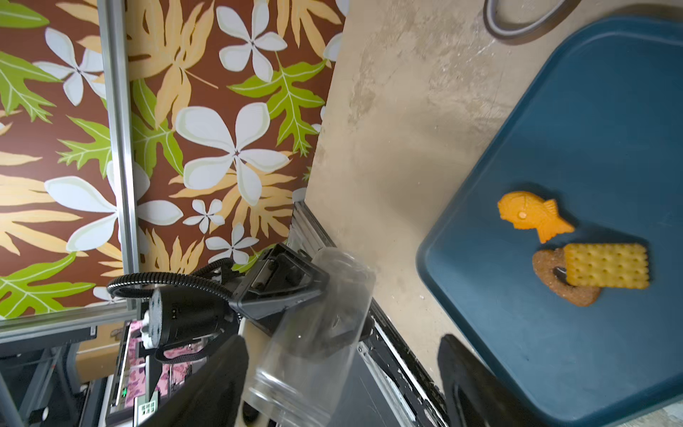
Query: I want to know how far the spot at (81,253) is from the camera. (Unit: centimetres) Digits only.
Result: 53.6
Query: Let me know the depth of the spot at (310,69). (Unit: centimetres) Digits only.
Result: 60.3
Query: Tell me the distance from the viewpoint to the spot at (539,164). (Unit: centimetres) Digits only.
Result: 24.3
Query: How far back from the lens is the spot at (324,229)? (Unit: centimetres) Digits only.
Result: 61.5
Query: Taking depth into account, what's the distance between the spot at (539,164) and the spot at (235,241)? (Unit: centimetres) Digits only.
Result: 71.2
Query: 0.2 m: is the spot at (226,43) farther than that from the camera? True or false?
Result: true
